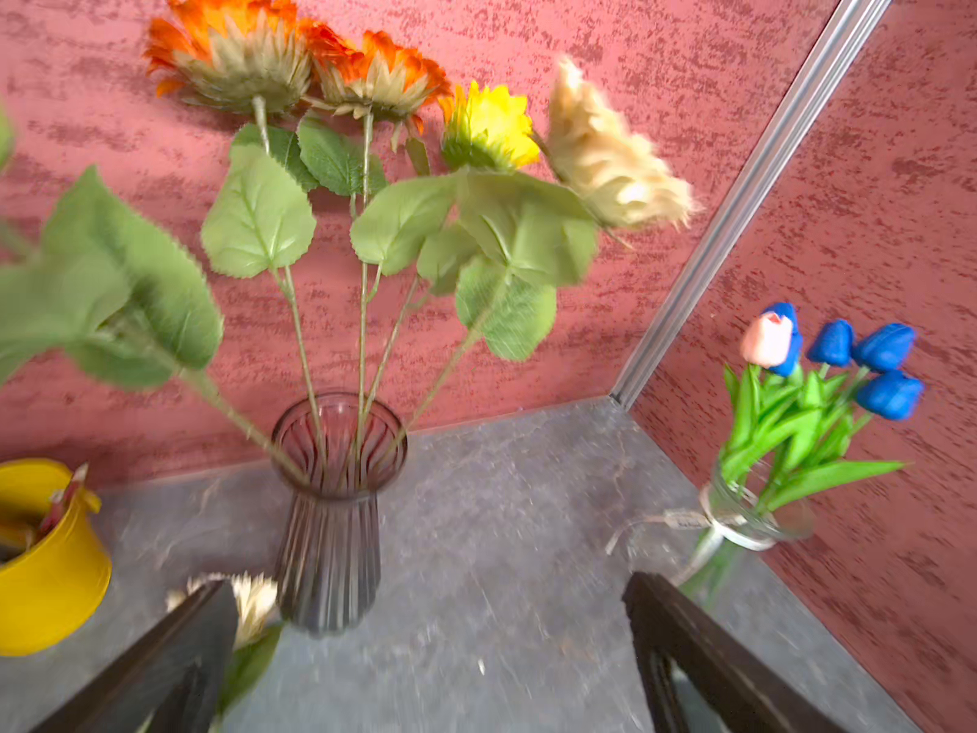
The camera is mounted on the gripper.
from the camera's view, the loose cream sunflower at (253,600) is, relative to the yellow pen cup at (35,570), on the right.
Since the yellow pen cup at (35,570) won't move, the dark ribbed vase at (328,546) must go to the left in the image to meet it.
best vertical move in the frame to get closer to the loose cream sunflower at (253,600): down
